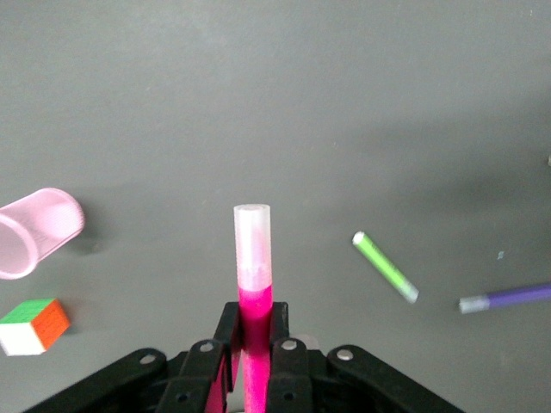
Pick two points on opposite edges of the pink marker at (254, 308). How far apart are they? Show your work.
Real size ≈ 1.4 cm
Edge pixels: (240, 308), (271, 308)
Apparent size = 271 − 240 = 31 px
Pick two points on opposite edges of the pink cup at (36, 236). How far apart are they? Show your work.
Real size ≈ 8.1 cm
Edge pixels: (20, 200), (46, 256)
Apparent size = √((46 − 20)² + (256 − 200)²) = 62 px
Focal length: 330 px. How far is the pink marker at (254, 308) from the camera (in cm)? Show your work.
Depth = focal length × real size / apparent size = 330 × 1.4 / 31 = 14.9 cm
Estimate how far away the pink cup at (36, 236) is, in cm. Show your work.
Depth = focal length × real size / apparent size = 330 × 8.1 / 62 = 43.1 cm
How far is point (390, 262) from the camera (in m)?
0.464
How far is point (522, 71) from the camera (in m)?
0.355
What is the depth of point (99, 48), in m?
0.388
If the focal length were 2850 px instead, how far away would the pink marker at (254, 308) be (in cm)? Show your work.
Depth = focal length × real size / apparent size = 2850 × 1.4 / 31 = 128.7 cm
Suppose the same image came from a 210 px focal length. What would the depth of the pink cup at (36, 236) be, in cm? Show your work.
Depth = focal length × real size / apparent size = 210 × 8.1 / 62 = 27.4 cm
